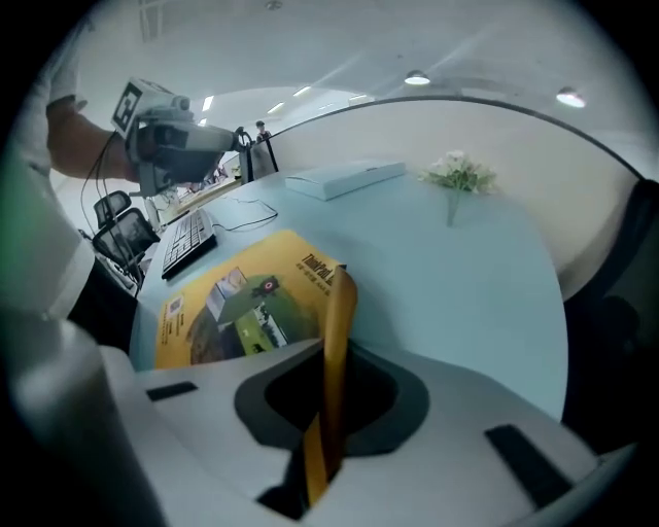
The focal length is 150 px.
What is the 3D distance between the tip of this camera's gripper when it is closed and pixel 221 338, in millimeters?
108

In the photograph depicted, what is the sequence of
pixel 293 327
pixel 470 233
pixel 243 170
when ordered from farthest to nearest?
pixel 243 170
pixel 470 233
pixel 293 327

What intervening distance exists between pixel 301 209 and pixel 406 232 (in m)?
0.219

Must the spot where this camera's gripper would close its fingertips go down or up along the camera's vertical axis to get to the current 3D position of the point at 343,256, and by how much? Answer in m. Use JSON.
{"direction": "up", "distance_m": 0.058}

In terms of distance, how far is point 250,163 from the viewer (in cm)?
89.7

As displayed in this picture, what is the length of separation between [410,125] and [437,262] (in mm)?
496

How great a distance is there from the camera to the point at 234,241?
270 mm

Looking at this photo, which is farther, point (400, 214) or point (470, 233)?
point (400, 214)

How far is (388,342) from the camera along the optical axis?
0.362ft

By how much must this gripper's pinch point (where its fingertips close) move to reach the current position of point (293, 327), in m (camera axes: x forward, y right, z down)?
(0.020, -0.028, 0.005)

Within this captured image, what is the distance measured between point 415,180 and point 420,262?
0.340m

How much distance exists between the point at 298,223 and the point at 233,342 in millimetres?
213

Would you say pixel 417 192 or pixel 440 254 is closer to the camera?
pixel 440 254

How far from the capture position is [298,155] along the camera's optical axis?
801mm

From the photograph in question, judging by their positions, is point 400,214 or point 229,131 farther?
point 400,214

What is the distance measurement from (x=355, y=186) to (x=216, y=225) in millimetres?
384

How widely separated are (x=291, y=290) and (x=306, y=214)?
18.7cm

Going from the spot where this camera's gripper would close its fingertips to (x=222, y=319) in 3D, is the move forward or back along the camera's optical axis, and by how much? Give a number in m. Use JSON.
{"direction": "forward", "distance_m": 0.033}

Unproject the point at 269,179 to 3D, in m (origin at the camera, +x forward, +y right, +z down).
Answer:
(0.726, -0.343, -0.429)

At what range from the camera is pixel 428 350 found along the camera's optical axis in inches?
3.89

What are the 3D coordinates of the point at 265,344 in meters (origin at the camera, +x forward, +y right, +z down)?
(0.117, -0.060, 0.072)

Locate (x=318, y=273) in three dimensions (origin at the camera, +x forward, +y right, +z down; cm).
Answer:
(17.0, -1.7, 1.4)

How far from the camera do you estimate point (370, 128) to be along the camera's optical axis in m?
0.458

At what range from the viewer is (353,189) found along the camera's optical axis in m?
0.359

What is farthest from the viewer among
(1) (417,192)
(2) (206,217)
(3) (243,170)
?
(3) (243,170)

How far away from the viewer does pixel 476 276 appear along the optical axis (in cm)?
13.6

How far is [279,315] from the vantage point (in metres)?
0.136
